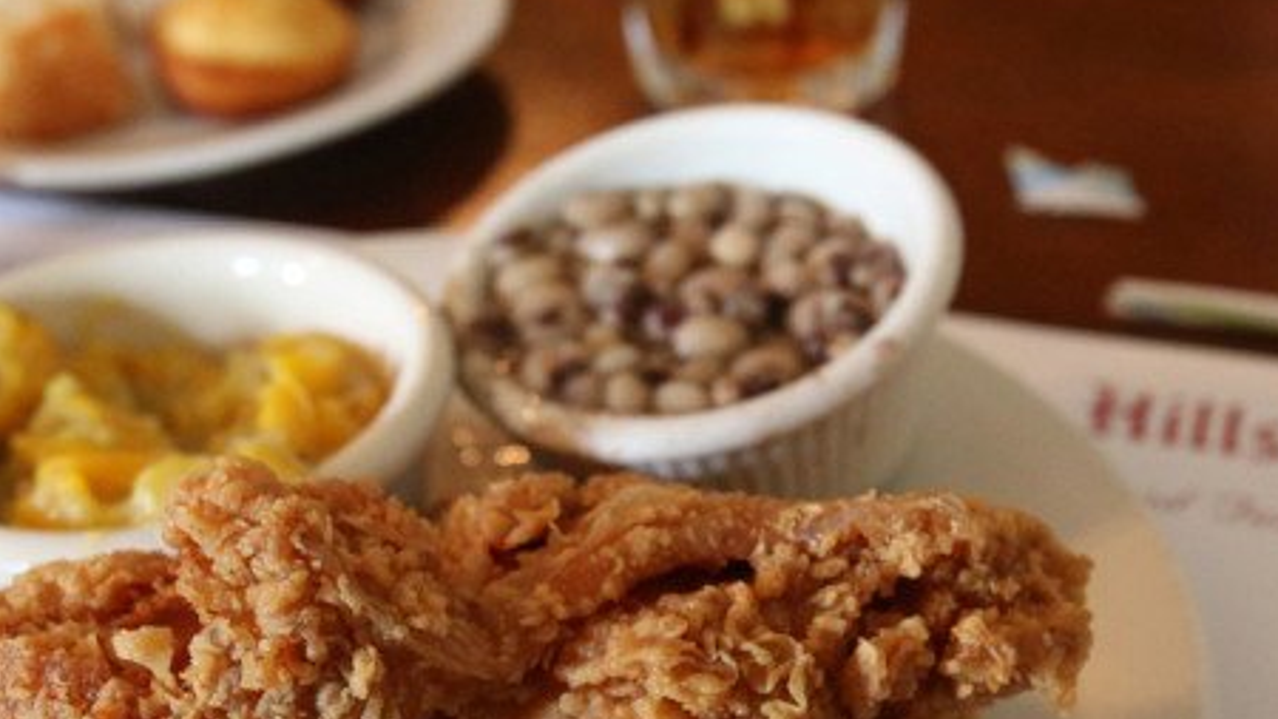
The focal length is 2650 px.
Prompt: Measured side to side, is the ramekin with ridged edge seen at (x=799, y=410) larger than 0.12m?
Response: nope

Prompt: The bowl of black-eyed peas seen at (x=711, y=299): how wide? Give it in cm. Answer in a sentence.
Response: The estimated width of the bowl of black-eyed peas seen at (x=711, y=299) is 8.9cm.

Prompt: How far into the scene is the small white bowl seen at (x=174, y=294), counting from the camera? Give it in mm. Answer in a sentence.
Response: The camera is separated from the small white bowl seen at (x=174, y=294) by 482mm.

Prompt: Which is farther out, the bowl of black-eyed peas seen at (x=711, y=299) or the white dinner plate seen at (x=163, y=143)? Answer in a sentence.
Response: Between the bowl of black-eyed peas seen at (x=711, y=299) and the white dinner plate seen at (x=163, y=143), the one lying at greater depth is the white dinner plate.

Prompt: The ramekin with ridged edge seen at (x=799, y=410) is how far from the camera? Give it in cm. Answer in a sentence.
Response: The ramekin with ridged edge seen at (x=799, y=410) has a depth from the camera of 42.6cm.

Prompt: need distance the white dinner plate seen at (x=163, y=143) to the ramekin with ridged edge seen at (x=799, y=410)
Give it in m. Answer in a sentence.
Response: A straight line from the white dinner plate seen at (x=163, y=143) to the ramekin with ridged edge seen at (x=799, y=410) would be 0.231m long.

